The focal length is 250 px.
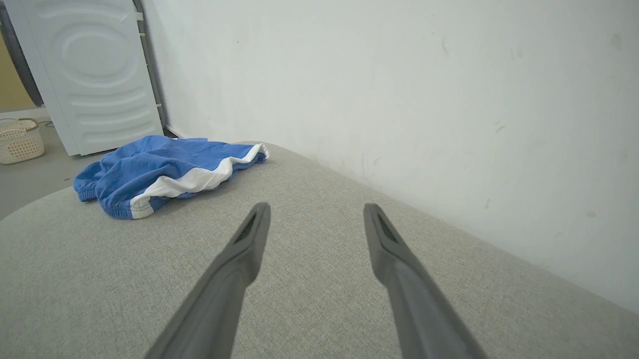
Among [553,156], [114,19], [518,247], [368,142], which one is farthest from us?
[114,19]

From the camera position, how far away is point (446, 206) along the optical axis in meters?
0.471

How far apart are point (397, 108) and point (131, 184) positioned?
450mm

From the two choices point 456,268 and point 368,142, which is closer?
point 456,268

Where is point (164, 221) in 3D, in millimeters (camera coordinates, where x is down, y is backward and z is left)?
(52, -299, 184)

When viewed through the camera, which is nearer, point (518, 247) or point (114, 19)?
point (518, 247)

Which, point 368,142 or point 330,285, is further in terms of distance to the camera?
point 368,142

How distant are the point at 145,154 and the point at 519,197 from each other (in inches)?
21.98

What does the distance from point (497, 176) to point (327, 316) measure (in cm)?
36.2

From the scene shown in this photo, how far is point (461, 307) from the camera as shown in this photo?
21.8 centimetres

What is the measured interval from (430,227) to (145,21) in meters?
1.751

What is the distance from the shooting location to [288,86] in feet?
2.232

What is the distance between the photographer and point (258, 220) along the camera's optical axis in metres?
0.096

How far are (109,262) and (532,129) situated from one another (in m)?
0.551

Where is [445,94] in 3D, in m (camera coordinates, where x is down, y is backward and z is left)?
(-0.141, -0.409, -0.216)

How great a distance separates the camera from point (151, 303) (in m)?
0.208

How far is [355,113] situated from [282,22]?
309 millimetres

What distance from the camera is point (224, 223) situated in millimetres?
297

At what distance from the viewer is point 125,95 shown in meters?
1.326

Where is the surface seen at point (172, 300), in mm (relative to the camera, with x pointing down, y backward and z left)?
(106, -210, 123)

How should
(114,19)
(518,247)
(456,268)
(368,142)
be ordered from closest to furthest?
1. (456,268)
2. (518,247)
3. (368,142)
4. (114,19)

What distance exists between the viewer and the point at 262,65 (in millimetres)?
727

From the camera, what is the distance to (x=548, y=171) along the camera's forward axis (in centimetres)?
34.2
